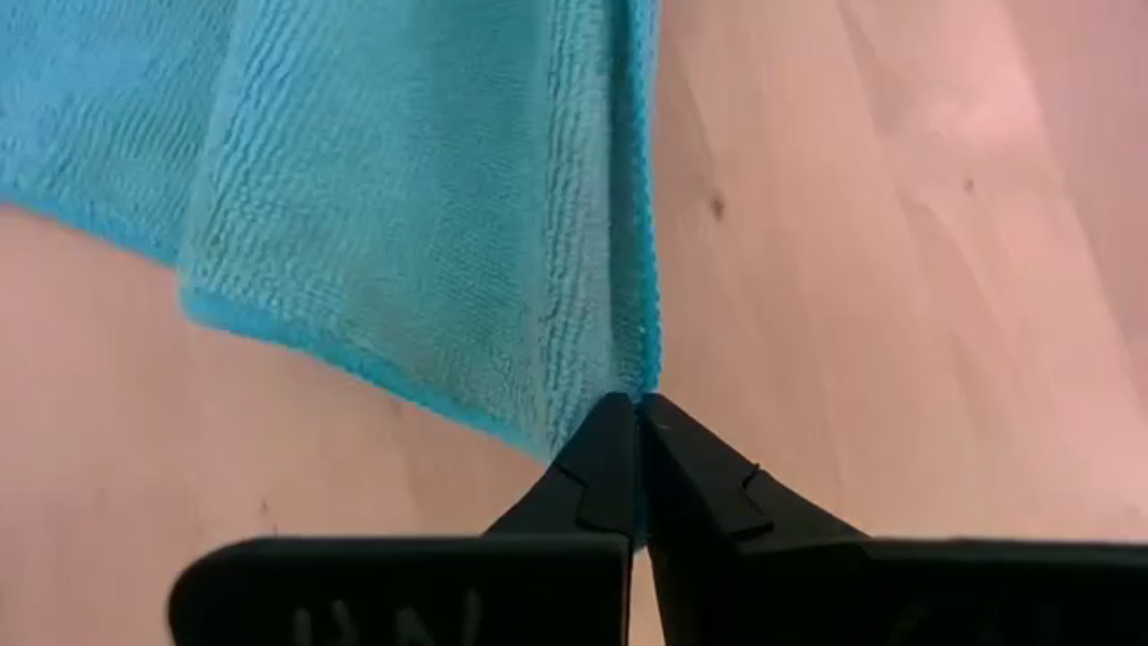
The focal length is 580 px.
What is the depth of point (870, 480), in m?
0.140
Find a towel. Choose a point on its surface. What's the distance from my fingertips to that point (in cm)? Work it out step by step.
Where the fingertips would meet: at (632, 430), depth ≈ 11.0 cm
Towel: at (368, 158), depth ≈ 13.4 cm
Ahead = object depth - fingertip depth = 13.4 - 11.0 = 2.4 cm
Right of the fingertips ≈ -5.9 cm
Down from the fingertips ≈ -5.9 cm
Straight-line distance = √(ahead² + right² + down²) = √(2.4² + (-5.9)² + (-5.9)²) = 8.7 cm
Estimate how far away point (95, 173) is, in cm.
13.2
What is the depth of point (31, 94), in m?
0.132
